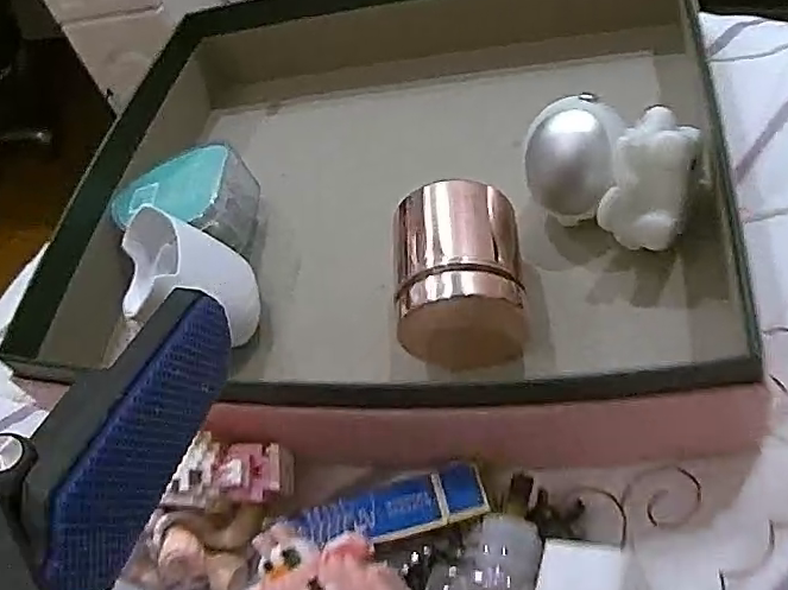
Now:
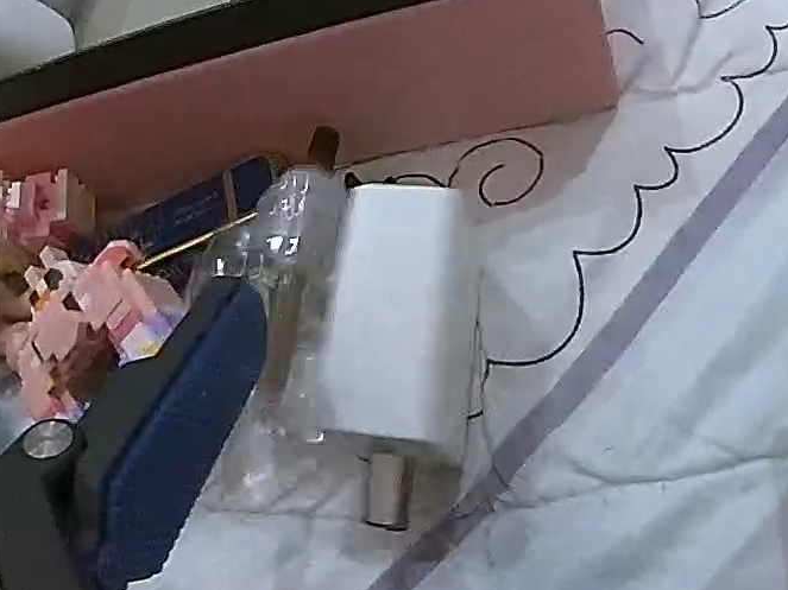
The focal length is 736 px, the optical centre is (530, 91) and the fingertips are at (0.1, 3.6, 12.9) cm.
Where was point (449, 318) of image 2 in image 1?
out of view
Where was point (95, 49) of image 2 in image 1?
[309, 384]
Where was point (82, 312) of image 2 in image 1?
out of view
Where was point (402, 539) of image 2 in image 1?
out of view
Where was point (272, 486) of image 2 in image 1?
out of view
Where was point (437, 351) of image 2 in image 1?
out of view
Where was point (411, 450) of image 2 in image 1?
out of view
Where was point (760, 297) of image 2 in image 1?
out of view
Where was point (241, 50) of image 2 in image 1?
[444, 408]
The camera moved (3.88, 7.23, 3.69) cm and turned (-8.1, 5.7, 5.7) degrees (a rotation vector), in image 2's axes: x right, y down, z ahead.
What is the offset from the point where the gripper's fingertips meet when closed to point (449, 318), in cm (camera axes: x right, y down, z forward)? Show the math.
Same point in image 1: out of view, so can't triangulate
Estimated depth ≈ 13.2 cm
Right of the camera = (x − centre x) × depth / focal length = (449 − 530) × 13.2 / 736 = -1.5 cm
Down from the camera = (y − centre y) × depth / focal length = (318 − 91) × 13.2 / 736 = 4.1 cm
From the fingertips = (right, down, depth) − fingertips = (-1.5, 4.1, 13.2) − (0.1, 3.6, 12.9) = (-1.6, 0.5, 0.3) cm
Between the fingers? yes
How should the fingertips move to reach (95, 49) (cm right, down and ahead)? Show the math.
Same point in image 1: (309, 384)
Lens distortion: too large to triangulate
Estimated depth ≈ 15.8 cm
Right of the camera ≈ -10.7 cm
Down from the camera ≈ -1.0 cm
From the fingertips = (right, down, depth) − fingertips = (-10.7, -1.0, 15.8) − (0.1, 3.6, 12.9) = (-10.8, -4.6, 2.9) cm
Between the fingers? no
